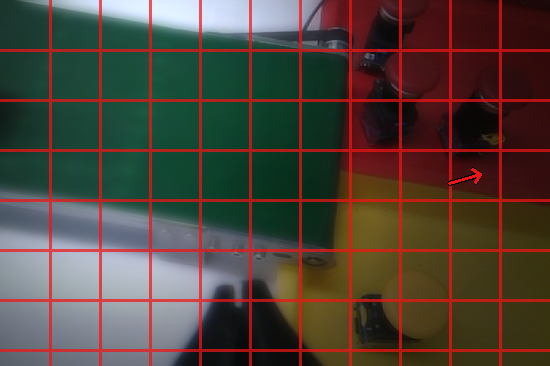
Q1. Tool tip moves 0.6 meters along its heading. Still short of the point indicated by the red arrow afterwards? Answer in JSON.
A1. {"value": false}

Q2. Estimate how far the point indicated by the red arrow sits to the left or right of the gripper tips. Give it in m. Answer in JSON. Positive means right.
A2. {"right_m": 0.190}

